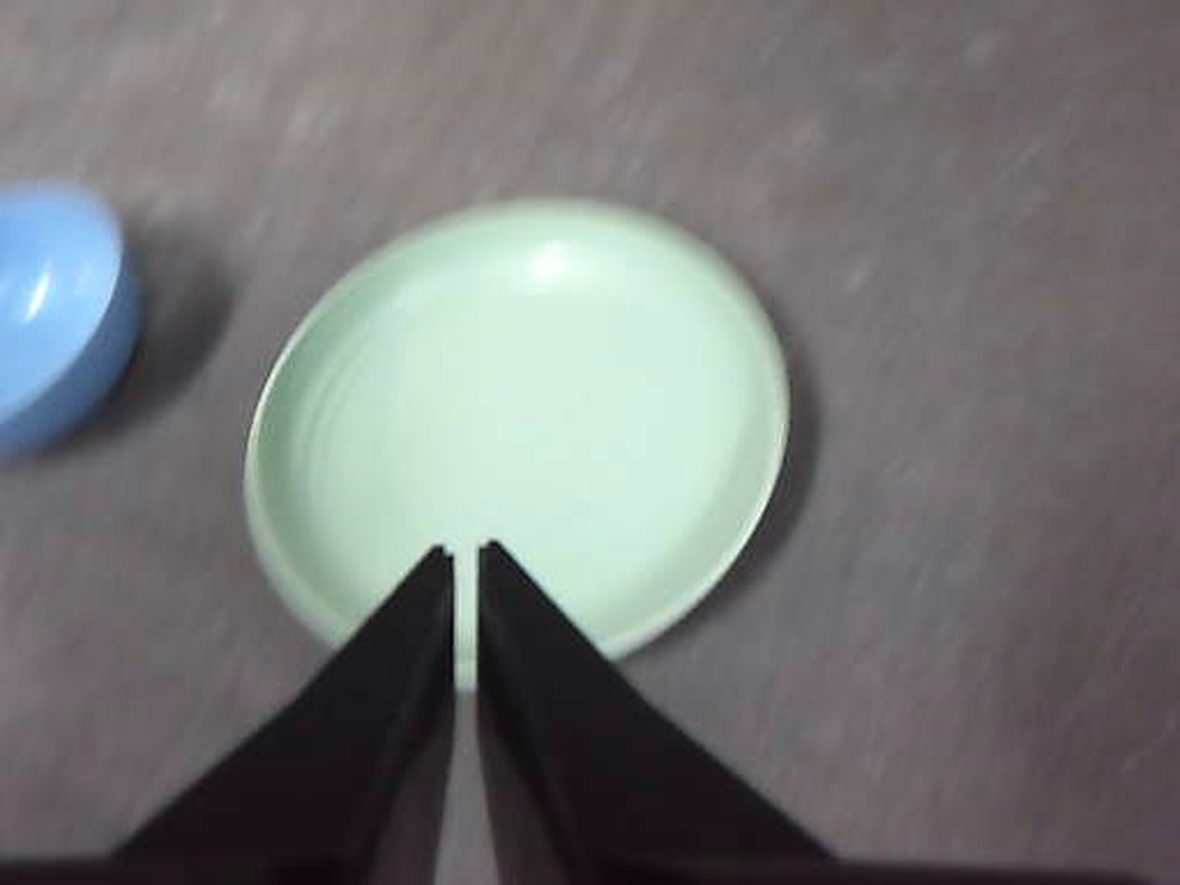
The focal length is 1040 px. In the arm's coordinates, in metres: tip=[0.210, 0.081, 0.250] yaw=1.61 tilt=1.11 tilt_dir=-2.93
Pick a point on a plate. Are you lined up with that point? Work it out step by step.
Plate: at (517, 404)
Going straight down, the gripper lands: below the image
Error right in the image ≈ -0.045 m
Error up in the image ≈ 0.184 m
Image right, in the arm's axes = (cos(yaw), sin(yaw)) = (cos(1.61), sin(1.61)) = (-0.039, 0.999)
Image up, in the arm's axes = (-sin(yaw), cos(yaw)) = (-0.999, -0.039)
Move = error right × image right + error up × image up = -0.045 × (-0.039, 0.999) + 0.184 × (-0.999, -0.039) = (-0.182, -0.052) m
New position = tip + move = (0.210, 0.081) + (-0.182, -0.052) = (0.028, 0.029) m
Distance to move = √((-0.182)² + (-0.052)²) = 0.189 m
Lined up (within 0.02 m)? 0.189 ≥ 0.02, so no
